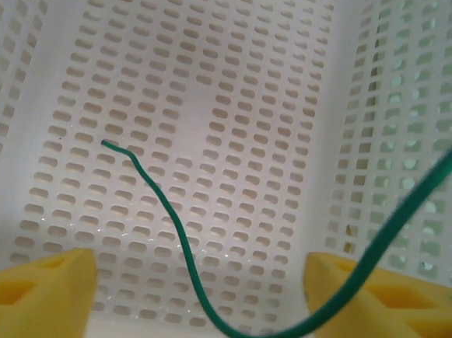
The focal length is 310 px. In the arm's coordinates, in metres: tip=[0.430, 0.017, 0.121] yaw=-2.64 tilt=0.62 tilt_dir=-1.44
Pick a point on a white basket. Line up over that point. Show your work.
White basket: pixel (187, 81)
Going straight down, the gripper lands at: (159, 228)
Offset right in the image: about 0.017 m
Offset up in the image: about 0.095 m
Image right, in the arm's axes = (cos(yaw), sin(yaw)) = (cos(-2.64), sin(-2.64)) = (-0.877, -0.481)
Image up, in the arm's axes = (-sin(yaw), cos(yaw)) = (0.481, -0.877)
Move = offset right * image right + offset up * image up = 0.017 * (-0.877, -0.481) + 0.095 * (0.481, -0.877) = (0.031, -0.091) m
Goal = tip + move = (0.430, 0.017) + (0.031, -0.091) = (0.461, -0.074) m
Length of the move = sqrt(0.031^2 + (-0.091)^2) = 0.096 m
Lined up to begin with (within 0.02 m)? 0.096 >= 0.02, so no
